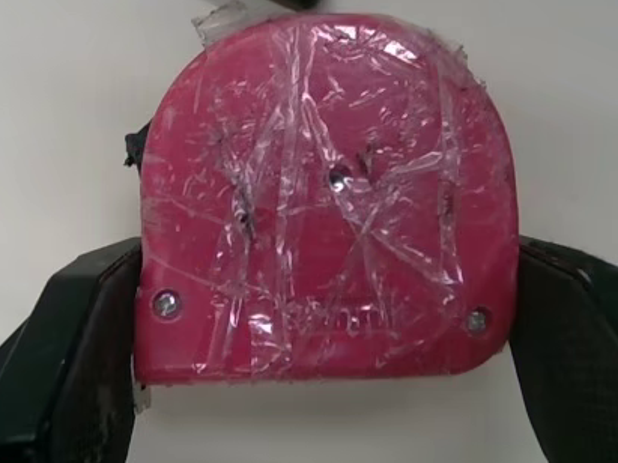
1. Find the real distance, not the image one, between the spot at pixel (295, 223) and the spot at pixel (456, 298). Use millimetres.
25 mm
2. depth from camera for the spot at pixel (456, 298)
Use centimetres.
8.6 cm
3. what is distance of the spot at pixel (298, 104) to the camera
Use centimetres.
8.9 cm
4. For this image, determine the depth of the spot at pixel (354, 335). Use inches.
3.3 in
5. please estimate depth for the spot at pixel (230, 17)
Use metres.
0.110 m
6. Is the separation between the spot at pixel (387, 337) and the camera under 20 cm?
yes
